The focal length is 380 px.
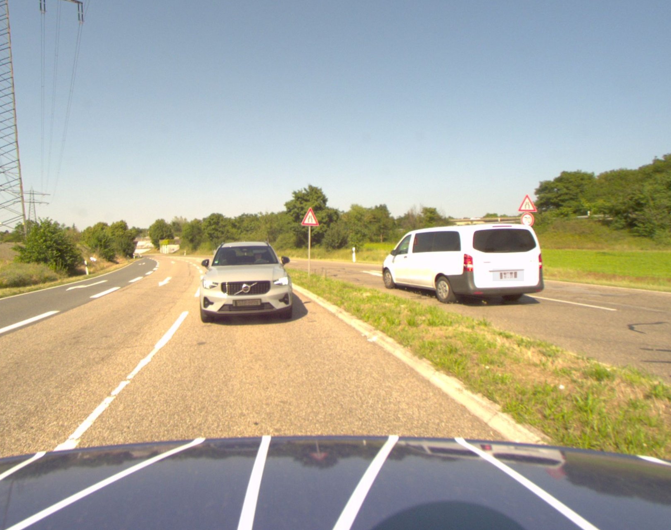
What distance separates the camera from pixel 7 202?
147 ft

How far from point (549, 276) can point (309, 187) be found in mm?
41928

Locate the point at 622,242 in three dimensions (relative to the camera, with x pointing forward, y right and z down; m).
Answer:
(47.92, 30.56, -2.65)

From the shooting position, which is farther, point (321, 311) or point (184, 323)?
point (321, 311)

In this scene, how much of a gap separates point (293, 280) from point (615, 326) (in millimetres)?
10094

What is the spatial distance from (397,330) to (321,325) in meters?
1.92

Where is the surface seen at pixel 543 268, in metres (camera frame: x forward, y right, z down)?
(7.94, 3.76, 0.05)

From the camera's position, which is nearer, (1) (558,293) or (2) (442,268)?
(1) (558,293)

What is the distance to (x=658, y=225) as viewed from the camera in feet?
156

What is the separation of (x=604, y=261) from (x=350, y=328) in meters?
27.0

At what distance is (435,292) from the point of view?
998 cm

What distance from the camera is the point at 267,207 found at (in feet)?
189

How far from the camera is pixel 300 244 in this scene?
5142 cm

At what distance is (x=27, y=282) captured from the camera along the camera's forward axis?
56.0 feet

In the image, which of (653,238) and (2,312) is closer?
(2,312)

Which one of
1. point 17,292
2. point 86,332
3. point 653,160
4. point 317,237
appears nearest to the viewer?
point 86,332

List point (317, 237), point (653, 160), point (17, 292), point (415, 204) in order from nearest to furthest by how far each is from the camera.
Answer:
point (17, 292), point (317, 237), point (415, 204), point (653, 160)

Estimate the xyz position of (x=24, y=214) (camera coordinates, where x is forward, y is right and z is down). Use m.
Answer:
(46.28, -44.68, -7.09)

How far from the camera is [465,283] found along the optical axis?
29.0ft

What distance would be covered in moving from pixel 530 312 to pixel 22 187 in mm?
62771

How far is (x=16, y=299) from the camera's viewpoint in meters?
11.9

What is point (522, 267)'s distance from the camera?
7.82 metres

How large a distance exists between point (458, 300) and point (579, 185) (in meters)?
94.9
